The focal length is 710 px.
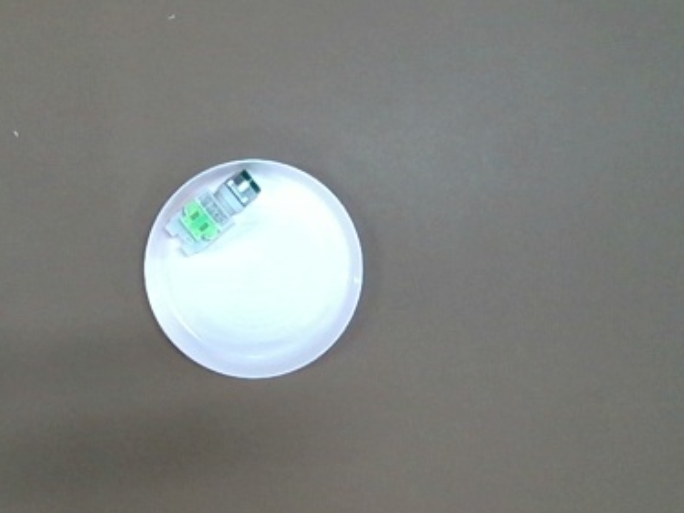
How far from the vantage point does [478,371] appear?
62.9 cm

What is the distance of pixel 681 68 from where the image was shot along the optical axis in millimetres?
633

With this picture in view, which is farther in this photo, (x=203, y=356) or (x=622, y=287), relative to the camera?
(x=622, y=287)

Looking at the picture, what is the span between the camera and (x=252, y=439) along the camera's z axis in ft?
2.016

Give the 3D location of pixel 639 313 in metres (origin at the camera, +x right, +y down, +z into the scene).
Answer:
(0.253, 0.050, 0.638)

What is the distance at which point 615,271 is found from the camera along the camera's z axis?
2.084ft

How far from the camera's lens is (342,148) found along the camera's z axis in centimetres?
61.2

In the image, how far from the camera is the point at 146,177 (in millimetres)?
599

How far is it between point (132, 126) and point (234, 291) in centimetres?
16.7

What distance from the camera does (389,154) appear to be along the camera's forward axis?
61.6 cm

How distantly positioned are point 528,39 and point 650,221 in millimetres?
187

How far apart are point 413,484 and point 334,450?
0.250ft

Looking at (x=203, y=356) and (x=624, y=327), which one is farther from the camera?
(x=624, y=327)

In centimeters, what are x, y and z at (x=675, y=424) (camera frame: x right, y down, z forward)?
(28.9, 14.7, 64.5)

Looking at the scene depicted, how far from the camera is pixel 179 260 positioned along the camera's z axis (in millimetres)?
599

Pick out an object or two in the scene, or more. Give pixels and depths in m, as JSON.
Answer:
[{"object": "pink plate", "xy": [270, 298], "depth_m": 0.608}]

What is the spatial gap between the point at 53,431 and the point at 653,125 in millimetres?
583
